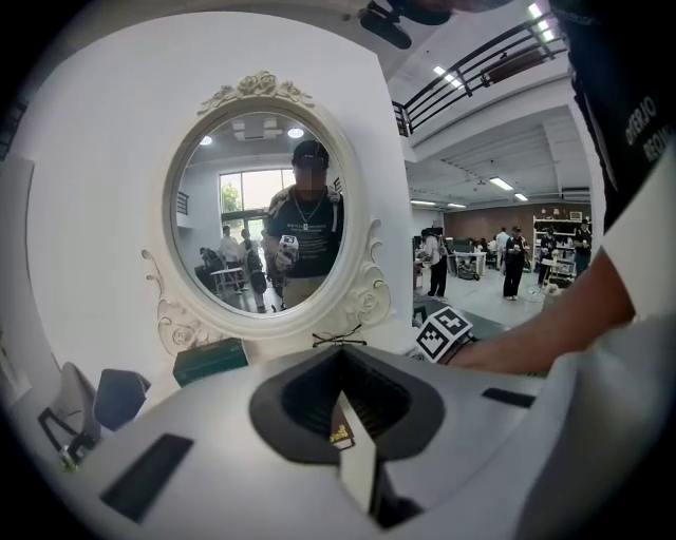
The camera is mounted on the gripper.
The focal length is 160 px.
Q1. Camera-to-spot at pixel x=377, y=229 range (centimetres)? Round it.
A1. 42 centimetres

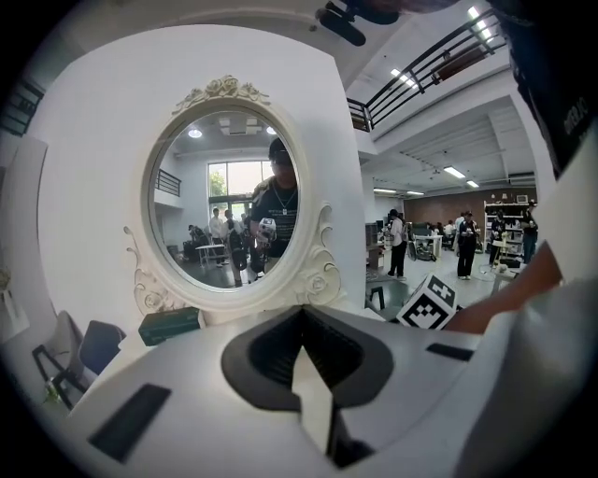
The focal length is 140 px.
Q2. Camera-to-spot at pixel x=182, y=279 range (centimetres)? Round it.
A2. 32 centimetres

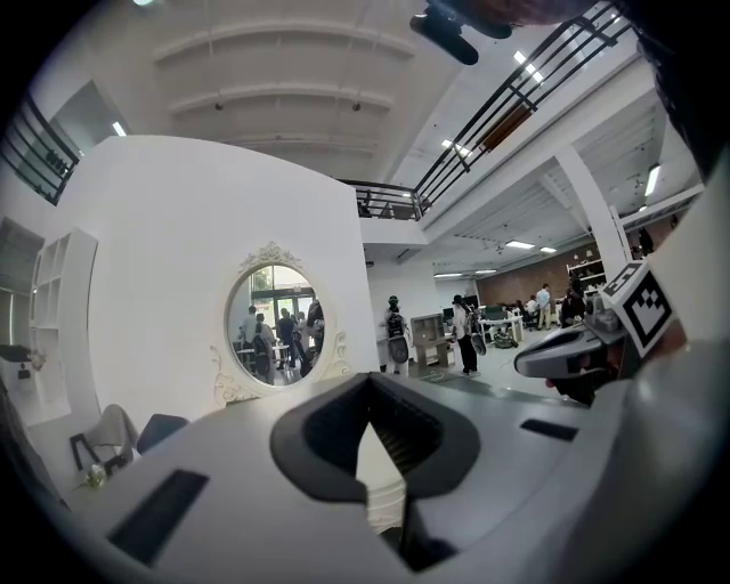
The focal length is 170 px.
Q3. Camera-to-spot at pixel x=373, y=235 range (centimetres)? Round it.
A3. 264 centimetres

